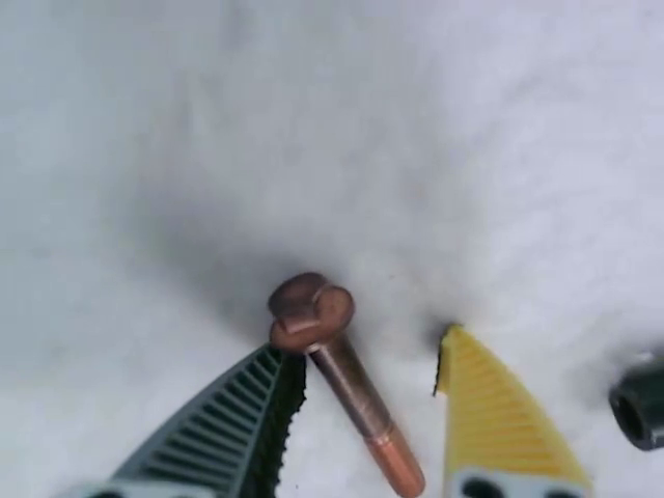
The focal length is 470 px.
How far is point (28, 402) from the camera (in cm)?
12.3
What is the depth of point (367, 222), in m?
0.114
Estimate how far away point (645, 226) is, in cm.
12.1
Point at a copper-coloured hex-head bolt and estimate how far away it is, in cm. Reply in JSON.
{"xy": [348, 387], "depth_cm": 11.5}
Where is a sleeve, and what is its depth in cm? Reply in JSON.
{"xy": [642, 410], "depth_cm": 12.7}
